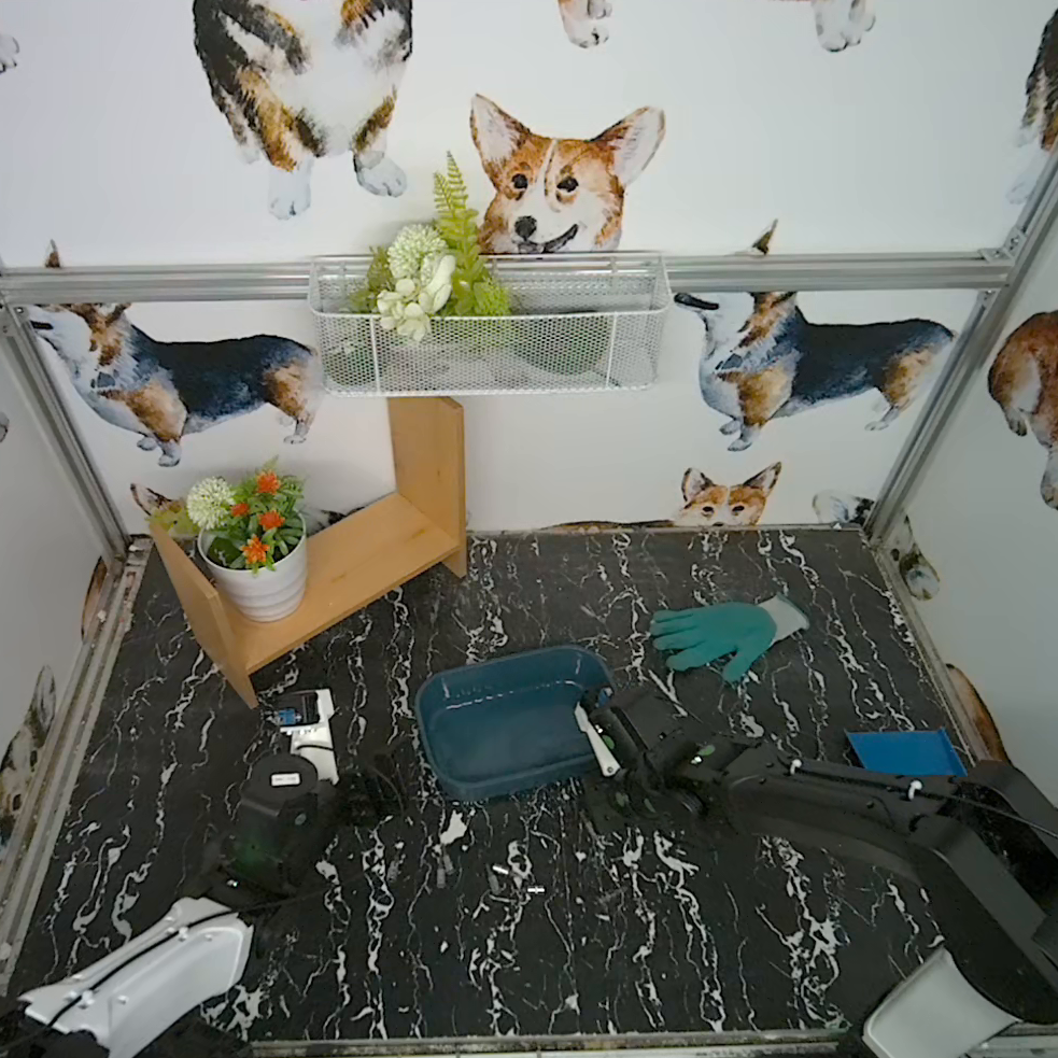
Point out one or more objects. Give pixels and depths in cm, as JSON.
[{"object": "white pot with flowers", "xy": [251, 531], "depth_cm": 94.4}, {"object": "wooden shelf", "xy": [367, 550], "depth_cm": 116.2}, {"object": "green work glove", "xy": [742, 635], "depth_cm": 110.1}]
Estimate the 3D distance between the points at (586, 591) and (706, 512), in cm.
25.4
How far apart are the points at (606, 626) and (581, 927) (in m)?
0.419
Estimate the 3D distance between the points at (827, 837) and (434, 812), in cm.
48.7
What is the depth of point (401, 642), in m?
1.118
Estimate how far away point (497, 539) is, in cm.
124.7
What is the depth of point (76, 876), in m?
0.907
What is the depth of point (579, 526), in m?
1.277
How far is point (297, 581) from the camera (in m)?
1.003
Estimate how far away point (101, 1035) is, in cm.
45.8
